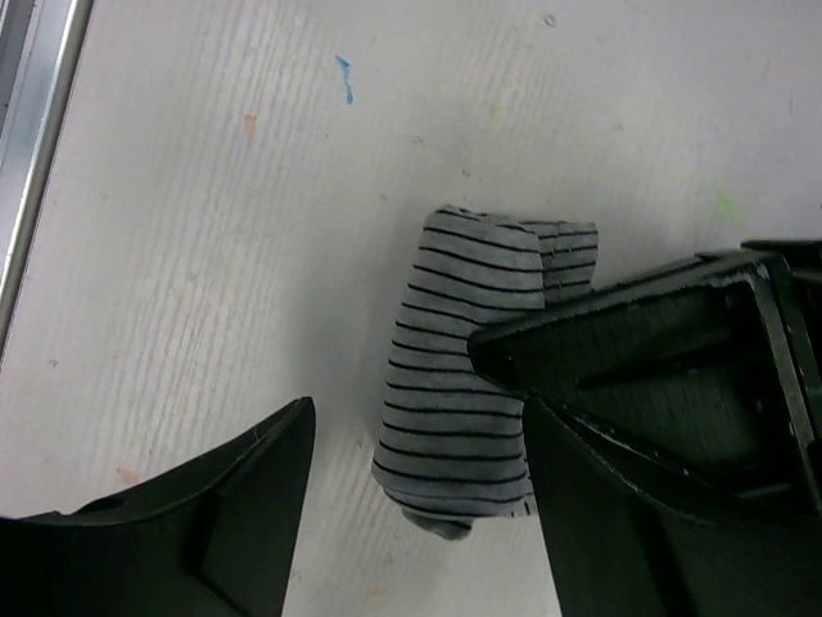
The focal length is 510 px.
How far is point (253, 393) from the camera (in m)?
0.18
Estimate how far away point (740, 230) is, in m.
0.21
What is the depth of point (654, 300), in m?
0.14
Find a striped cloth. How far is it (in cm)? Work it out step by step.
Pixel: (450, 455)
Opposite edges: (436, 532), (513, 220)
Apparent size = sqrt((513 - 436)**2 + (532 - 220)**2) = 321 px
Real size ~ 10.8 cm
Depth = focal length * real size / apparent size = 510 * 10.8 / 321 = 17.2 cm
